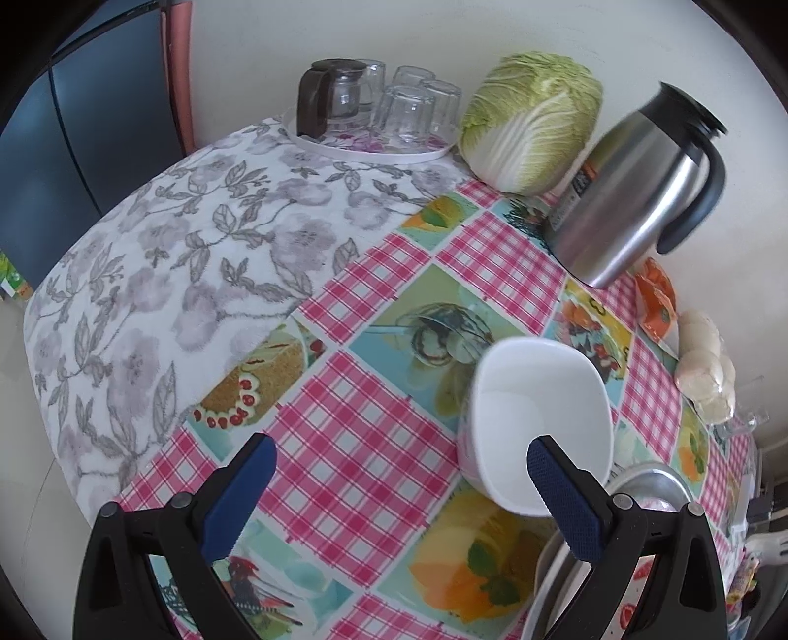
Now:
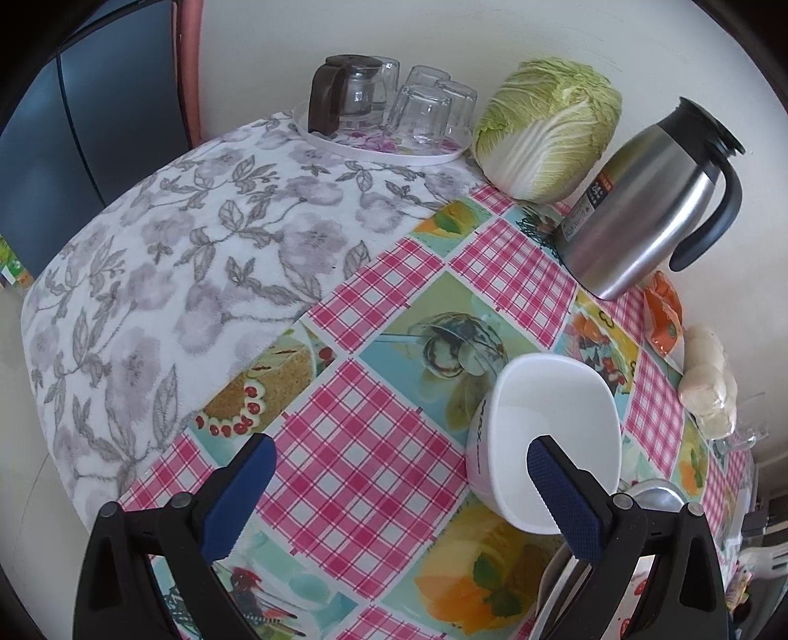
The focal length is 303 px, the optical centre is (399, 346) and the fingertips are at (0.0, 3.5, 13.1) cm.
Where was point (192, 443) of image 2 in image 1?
[191, 436]
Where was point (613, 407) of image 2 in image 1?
[603, 391]
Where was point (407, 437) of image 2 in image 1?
[397, 424]
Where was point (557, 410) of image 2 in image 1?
[546, 396]
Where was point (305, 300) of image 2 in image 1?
[296, 296]
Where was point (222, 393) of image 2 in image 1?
[218, 387]
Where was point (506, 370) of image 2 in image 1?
[489, 354]
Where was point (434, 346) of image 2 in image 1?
[422, 336]
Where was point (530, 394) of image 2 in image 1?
[517, 379]
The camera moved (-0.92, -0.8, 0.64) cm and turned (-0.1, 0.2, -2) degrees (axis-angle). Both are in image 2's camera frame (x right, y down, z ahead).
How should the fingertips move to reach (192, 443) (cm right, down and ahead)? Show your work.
In image 1: (191, 436)
Lens distortion: too large to triangulate
Estimated depth ≈ 16.3 cm
Right of the camera ≈ -14.0 cm
Down from the camera ≈ 6.6 cm
From the fingertips = (right, down, depth) - fingertips = (-14.0, 6.6, 16.3) - (0.0, 3.5, 13.1) = (-14.0, 3.1, 3.2) cm
Between the fingers? no
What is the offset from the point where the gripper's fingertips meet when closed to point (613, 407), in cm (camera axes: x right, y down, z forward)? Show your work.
In image 1: (603, 391)
Lens distortion: too large to triangulate
Estimated depth ≈ 17.0 cm
Right of the camera ≈ 15.0 cm
Down from the camera ≈ 4.2 cm
From the fingertips = (right, down, depth) - fingertips = (15.0, 4.2, 17.0) - (0.0, 3.5, 13.1) = (15.0, 0.7, 3.9) cm
Between the fingers? no
